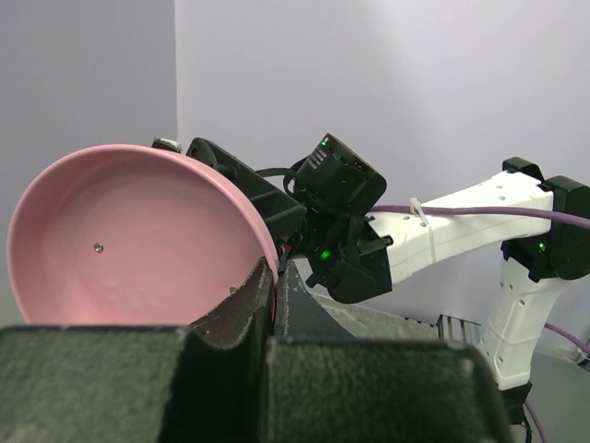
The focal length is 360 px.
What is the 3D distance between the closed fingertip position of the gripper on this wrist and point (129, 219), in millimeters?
67

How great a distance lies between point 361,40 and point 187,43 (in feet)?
1.248

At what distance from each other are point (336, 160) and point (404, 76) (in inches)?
18.94

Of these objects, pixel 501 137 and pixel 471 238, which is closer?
pixel 471 238

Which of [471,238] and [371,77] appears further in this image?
[371,77]

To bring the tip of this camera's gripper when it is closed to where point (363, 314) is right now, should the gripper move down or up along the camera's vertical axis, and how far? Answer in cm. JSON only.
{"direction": "down", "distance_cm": 19.3}

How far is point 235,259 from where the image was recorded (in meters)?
0.151

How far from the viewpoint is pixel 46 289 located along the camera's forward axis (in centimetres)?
15.3

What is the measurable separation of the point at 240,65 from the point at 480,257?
66.8 cm

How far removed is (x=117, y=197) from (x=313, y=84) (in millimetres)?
663

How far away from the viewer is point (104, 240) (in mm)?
156

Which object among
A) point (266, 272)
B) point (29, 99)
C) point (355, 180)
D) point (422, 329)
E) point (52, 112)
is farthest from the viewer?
point (422, 329)

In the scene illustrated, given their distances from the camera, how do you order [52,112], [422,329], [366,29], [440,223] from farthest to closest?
[422,329] → [366,29] → [52,112] → [440,223]

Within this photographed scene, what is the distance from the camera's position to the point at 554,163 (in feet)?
2.190

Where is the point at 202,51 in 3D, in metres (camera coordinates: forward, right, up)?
(0.783, -0.200, 0.377)

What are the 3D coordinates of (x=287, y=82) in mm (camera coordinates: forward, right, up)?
(756, -14, 296)

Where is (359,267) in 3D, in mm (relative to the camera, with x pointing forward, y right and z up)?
(333, 60, -40)

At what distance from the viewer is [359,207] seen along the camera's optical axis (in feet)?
1.075

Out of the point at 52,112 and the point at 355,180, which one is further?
the point at 52,112

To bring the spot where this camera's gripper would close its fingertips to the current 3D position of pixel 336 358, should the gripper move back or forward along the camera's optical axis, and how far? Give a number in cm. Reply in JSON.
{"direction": "back", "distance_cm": 11.7}

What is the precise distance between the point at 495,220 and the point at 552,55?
436 mm

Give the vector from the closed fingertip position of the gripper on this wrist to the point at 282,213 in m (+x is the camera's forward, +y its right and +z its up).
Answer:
(0.066, -0.001, 0.024)

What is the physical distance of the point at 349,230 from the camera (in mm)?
330

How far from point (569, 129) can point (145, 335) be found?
0.810m

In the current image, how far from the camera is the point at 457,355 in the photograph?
32 mm

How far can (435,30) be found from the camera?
640 mm

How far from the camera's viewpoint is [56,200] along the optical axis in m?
0.146
